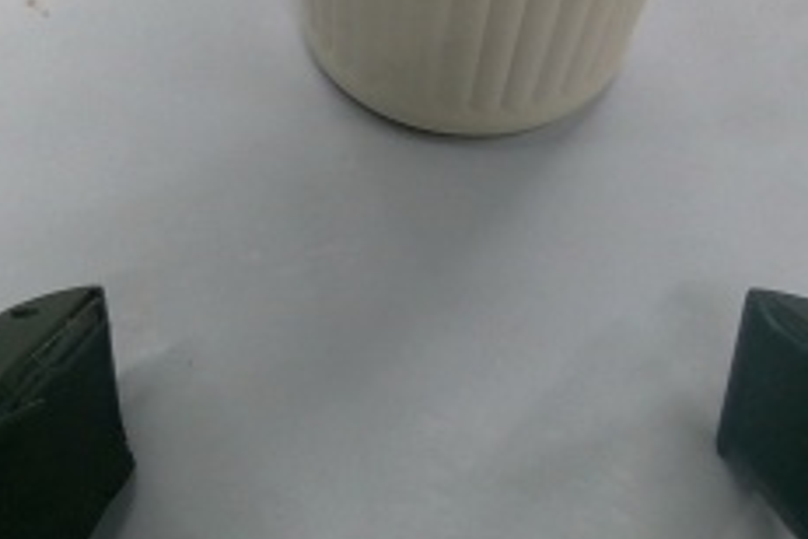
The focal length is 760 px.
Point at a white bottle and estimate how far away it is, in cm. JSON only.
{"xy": [470, 19], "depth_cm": 10.3}
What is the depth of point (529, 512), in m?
0.100
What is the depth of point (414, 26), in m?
0.106
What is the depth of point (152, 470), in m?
0.101
